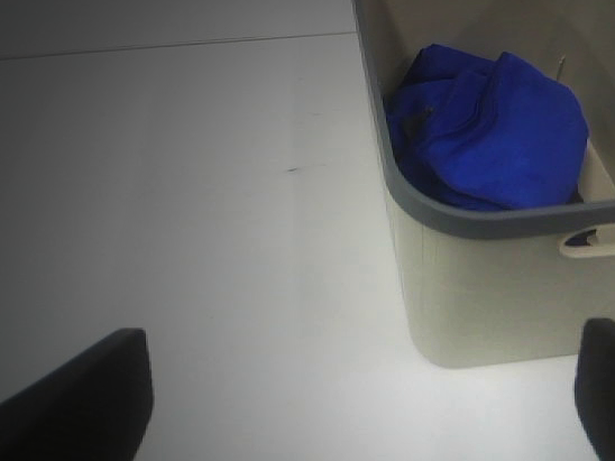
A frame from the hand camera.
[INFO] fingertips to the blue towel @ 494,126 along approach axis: 37.5 cm
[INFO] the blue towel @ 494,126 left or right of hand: right
